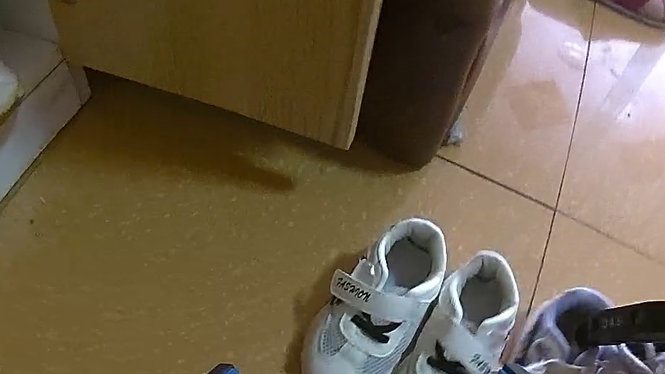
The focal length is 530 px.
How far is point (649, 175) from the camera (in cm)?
57.0
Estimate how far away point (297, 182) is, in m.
0.483
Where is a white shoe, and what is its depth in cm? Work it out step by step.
Position in the image: (360, 335)
Edges: (331, 286), (415, 333)
Apparent size = √((415 − 331)² + (333 − 286)²) = 96 px
Physical size ≈ 6.9 cm
Distance = focal length × physical size / apparent size = 530 × 6.9 / 96 = 38.1 cm
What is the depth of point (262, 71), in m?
0.368
